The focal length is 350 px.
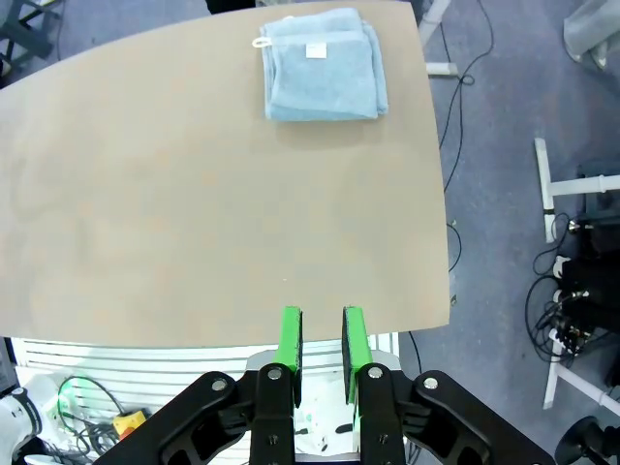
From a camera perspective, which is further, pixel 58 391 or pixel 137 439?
pixel 58 391

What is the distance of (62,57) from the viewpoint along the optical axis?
143.8 cm

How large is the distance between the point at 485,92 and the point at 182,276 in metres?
1.514

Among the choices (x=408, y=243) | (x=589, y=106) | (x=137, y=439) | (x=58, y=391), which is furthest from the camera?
(x=589, y=106)

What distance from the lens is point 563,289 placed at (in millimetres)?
1341

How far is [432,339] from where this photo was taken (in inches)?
57.80

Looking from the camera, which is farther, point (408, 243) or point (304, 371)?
point (304, 371)

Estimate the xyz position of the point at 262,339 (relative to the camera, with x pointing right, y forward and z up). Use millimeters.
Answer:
(-84, 567, -167)

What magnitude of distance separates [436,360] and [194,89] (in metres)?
1.454

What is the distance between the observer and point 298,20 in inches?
21.06

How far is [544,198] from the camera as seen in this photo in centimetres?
139.1

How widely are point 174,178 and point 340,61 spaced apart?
0.337 meters

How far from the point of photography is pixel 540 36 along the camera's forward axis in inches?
53.89

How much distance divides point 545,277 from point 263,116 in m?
1.560

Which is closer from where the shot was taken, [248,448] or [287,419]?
[287,419]

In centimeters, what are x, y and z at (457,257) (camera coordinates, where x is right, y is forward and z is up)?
(63.5, 144.6, -7.6)

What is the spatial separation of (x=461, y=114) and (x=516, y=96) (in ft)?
1.131

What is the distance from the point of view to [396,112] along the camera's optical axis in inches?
21.57

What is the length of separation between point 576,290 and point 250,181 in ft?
4.798

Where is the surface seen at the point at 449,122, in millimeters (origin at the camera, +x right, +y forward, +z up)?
(601, 1408, 516)

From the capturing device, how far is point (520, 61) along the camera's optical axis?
4.527ft

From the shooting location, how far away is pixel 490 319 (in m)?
1.461

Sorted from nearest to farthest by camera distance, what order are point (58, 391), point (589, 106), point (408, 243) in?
point (408, 243), point (58, 391), point (589, 106)
